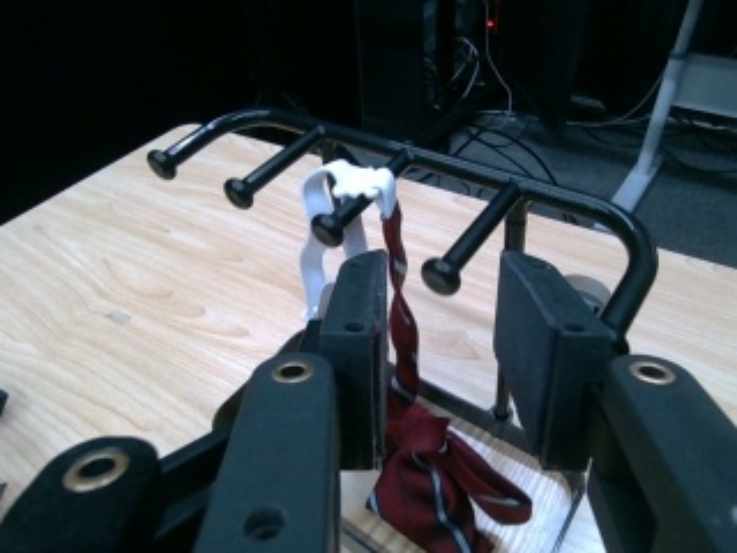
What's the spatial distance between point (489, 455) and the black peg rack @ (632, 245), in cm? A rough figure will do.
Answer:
Somewhere around 18 cm.
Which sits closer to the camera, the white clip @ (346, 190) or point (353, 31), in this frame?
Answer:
Pretty sure it's the white clip @ (346, 190).
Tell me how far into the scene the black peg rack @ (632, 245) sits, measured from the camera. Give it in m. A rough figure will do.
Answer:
Maybe 0.14 m.
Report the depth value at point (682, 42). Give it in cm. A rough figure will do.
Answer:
122 cm, roughly.
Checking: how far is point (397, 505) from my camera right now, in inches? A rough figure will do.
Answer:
10 in.
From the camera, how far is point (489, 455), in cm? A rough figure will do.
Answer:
The camera is 28 cm from point (489, 455).
